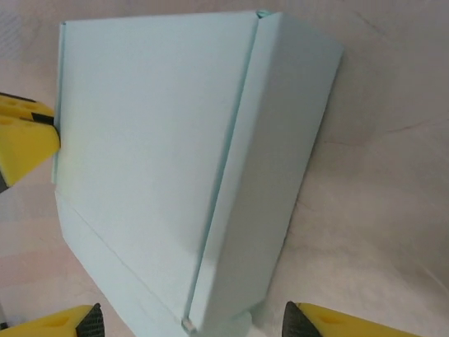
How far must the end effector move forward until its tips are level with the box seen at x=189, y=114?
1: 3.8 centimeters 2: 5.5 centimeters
1

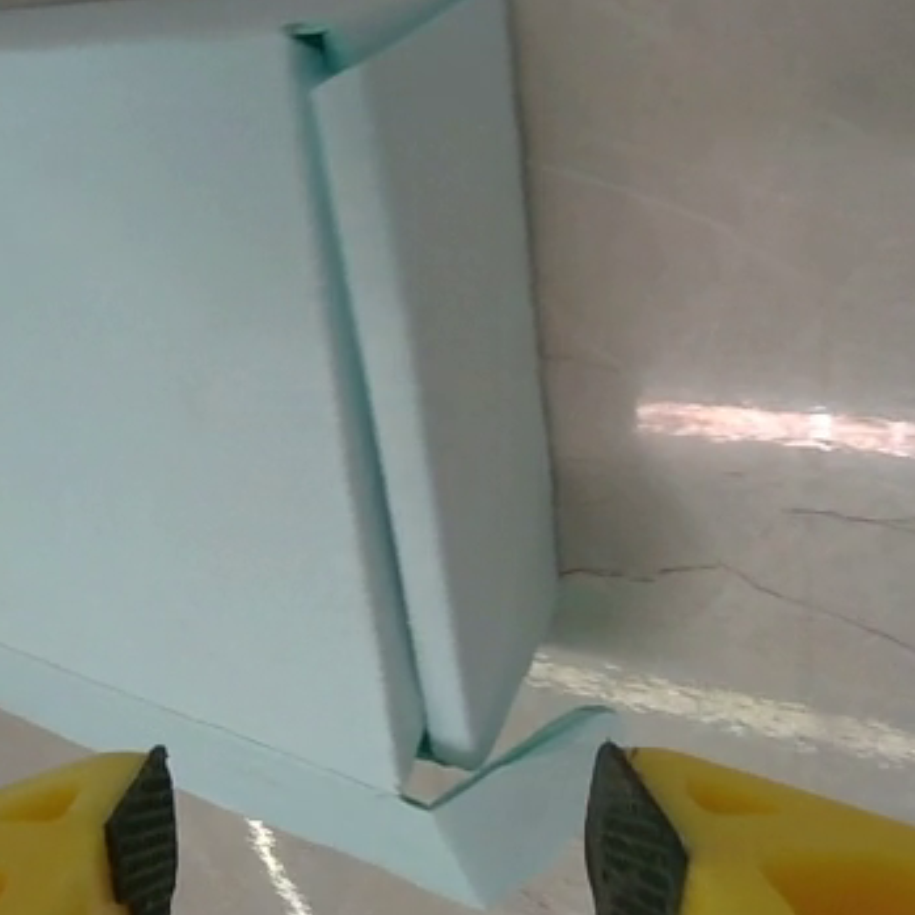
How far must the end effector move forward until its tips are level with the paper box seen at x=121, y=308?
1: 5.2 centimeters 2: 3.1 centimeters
1

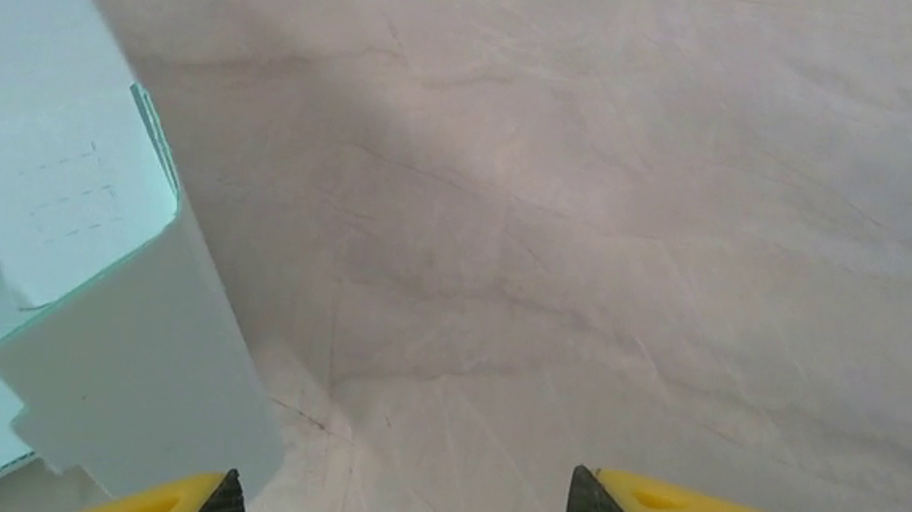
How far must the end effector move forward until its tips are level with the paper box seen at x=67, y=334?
2.6 centimeters

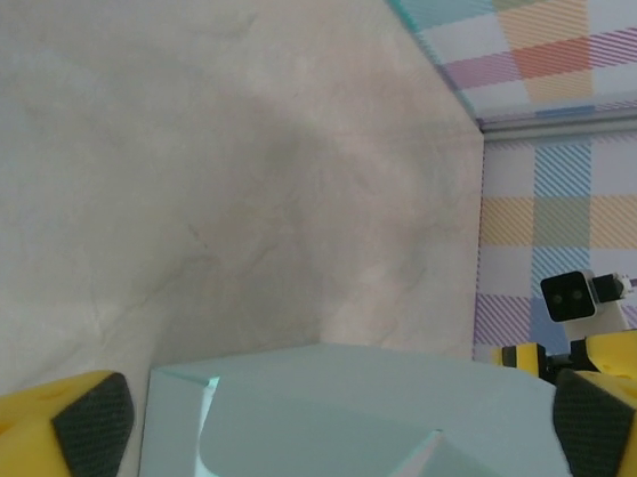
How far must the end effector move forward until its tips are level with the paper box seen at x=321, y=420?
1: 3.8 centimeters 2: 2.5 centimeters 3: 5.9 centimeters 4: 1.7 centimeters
1

